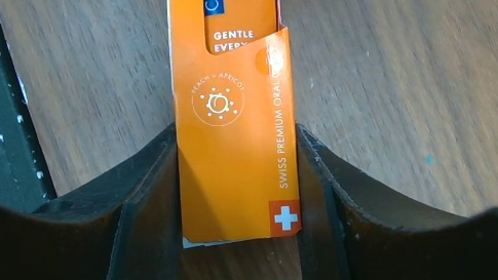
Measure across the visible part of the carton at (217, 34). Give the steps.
Physical size ≈ 3.6 cm
Opposite edges: (170, 38), (288, 30)
Size in pixels = √((288 − 170)² + (38 − 30)²) = 118 px
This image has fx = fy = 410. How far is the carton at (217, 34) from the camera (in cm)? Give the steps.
Distance from the camera = focal length × physical size / size in pixels = 410 × 3.6 / 118 = 12.5 cm
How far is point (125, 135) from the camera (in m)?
0.152
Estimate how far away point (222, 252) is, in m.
0.149
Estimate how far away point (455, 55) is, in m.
0.157
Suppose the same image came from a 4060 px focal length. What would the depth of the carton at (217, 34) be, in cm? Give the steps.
Distance from the camera = focal length × physical size / size in pixels = 4060 × 3.6 / 118 = 123.9 cm
